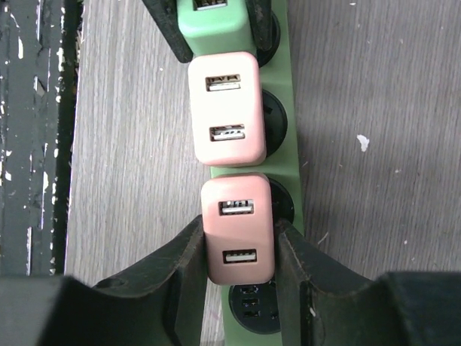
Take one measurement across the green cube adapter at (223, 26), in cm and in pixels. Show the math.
True span ≈ 2.5 cm
Edge pixels: (179, 28), (249, 25)
Span in pixels = √((249 − 179)² + (28 − 25)²) = 70 px
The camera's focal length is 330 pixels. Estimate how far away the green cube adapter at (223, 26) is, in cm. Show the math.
Depth = focal length × true span / span in pixels = 330 × 2.5 / 70 = 11.8 cm
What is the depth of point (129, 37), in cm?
21.1
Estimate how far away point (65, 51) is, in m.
0.217
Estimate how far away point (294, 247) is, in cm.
10.3
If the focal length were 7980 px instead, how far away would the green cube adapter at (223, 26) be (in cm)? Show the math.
Depth = focal length × true span / span in pixels = 7980 × 2.5 / 70 = 285.0 cm
